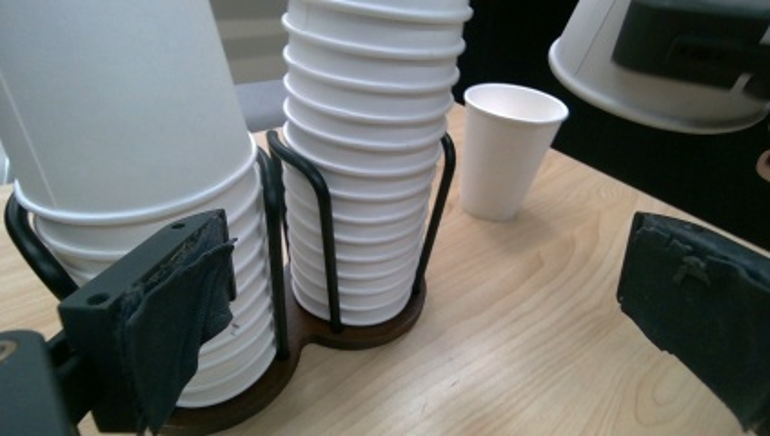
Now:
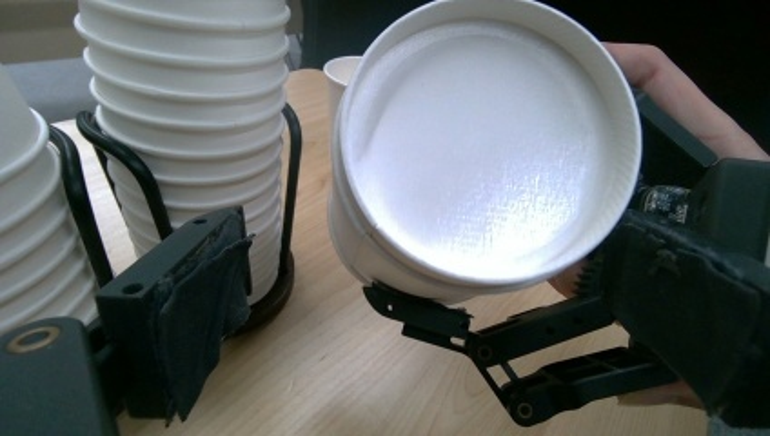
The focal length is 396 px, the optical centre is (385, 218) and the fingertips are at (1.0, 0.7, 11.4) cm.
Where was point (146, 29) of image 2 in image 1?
[343, 58]
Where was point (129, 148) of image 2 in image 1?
[311, 163]
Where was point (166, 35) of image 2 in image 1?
[359, 63]
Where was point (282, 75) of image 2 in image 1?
[448, 102]
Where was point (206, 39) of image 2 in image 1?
[393, 66]
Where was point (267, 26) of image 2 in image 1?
[447, 56]
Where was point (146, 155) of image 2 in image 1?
[325, 170]
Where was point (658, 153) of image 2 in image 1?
out of view
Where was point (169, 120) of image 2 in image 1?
[350, 140]
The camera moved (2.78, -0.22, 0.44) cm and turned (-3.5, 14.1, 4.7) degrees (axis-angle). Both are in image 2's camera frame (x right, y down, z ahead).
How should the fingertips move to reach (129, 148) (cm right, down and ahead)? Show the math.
Same point in image 1: (311, 163)
Lens distortion: small
With the camera's turn undone = (311, 163) rotated by (3.5, -14.1, -4.7) degrees = (196, 143)
Shift in x = 196 − 129 = 67 px
Pixels from centre = 196 − 385 = -189 px
Depth = (focal length × move right − pixels from centre × move ahead) / shift = (396 × 2.78 − (-189) × 0.44) / 67 = (1100.88 − (-83.16)) / 67 = 1184.04 / 67 = 17.7 cm
Right of the camera ≈ -11.6 cm
Down from the camera ≈ -3.2 cm
Offset = (right, down, depth) − fingertips = (-11.6, -3.2, 17.7) − (1.0, 0.7, 11.4) = (-12.6, -3.9, 6.3) cm
Is that point where the fingertips would close? no
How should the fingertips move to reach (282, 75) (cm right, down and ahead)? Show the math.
Same point in image 1: (448, 102)
Lens distortion: small
With the camera's turn undone = (448, 102) rotated by (3.5, -14.1, -4.7) degrees = (339, 75)
Shift in x = 339 − 282 = 57 px
Pixels from centre = 339 − 385 = -46 px
Depth = (focal length × move right − pixels from centre × move ahead) / shift = (396 × 2.78 − (-46) × 0.44) / 57 = (1100.88 − (-20.24)) / 57 = 1121.12 / 57 = 19.7 cm
Right of the camera = (x − centre x) × depth / focal length = (282 − 385) × 19.7 / 396 = -5.1 cm
Down from the camera = (y − centre y) × depth / focal length = (75 − 218) × 19.7 / 396 = -7.1 cm
Offset = (right, down, depth) − fingertips = (-5.1, -7.1, 19.7) − (1.0, 0.7, 11.4) = (-6.1, -7.8, 8.3) cm
Is that point where the fingertips would close? no
